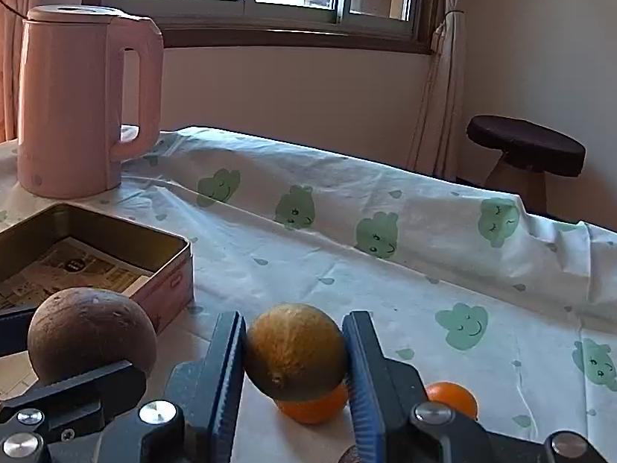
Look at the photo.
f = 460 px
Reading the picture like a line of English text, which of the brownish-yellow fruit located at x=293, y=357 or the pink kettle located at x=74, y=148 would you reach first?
the pink kettle

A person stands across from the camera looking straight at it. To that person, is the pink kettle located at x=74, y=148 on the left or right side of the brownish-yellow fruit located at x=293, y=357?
right

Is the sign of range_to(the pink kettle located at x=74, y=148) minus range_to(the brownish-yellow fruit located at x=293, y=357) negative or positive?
positive

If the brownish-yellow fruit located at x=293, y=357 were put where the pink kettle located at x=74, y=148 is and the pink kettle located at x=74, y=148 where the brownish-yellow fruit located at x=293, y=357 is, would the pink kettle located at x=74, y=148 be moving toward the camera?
yes

